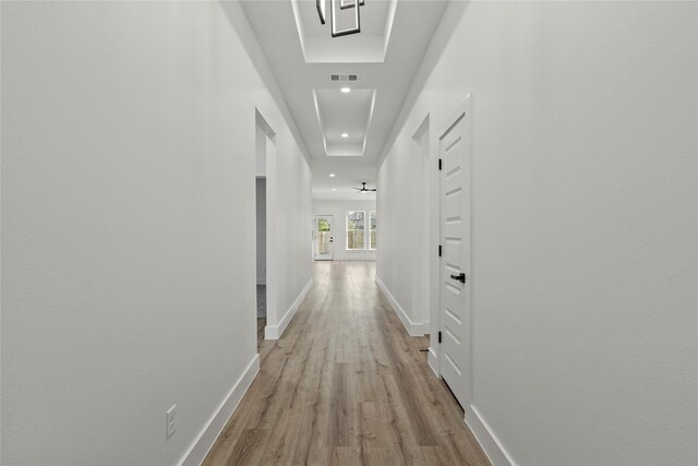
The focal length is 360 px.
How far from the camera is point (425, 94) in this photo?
3.44 metres

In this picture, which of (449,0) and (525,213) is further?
(449,0)

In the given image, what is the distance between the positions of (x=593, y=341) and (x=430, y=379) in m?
2.05

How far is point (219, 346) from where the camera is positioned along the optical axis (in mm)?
2215

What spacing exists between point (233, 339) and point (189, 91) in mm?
1603

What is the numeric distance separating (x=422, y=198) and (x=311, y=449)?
2.84 meters

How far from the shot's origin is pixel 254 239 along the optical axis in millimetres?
3010

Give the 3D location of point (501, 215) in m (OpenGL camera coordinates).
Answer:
(0.77, 0.09, -1.82)

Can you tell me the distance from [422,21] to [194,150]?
83.9 inches

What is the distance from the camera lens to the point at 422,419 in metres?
2.34

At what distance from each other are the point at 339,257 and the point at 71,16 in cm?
1479

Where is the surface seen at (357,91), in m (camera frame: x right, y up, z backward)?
(0.11, 1.94, -4.94)

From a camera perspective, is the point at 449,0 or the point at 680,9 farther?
the point at 449,0

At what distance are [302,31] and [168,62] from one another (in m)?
2.16

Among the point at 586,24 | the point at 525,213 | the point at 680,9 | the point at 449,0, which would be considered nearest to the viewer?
the point at 680,9

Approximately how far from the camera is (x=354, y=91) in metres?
4.95

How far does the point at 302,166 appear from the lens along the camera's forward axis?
641 centimetres

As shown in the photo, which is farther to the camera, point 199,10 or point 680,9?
point 199,10

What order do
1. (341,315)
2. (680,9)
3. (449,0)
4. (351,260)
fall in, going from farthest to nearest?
(351,260) → (341,315) → (449,0) → (680,9)

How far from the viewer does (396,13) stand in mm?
2781

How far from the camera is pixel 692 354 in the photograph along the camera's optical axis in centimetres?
83

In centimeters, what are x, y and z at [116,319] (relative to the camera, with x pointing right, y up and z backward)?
(-78, -29, -122)

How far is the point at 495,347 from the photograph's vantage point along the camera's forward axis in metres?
1.88
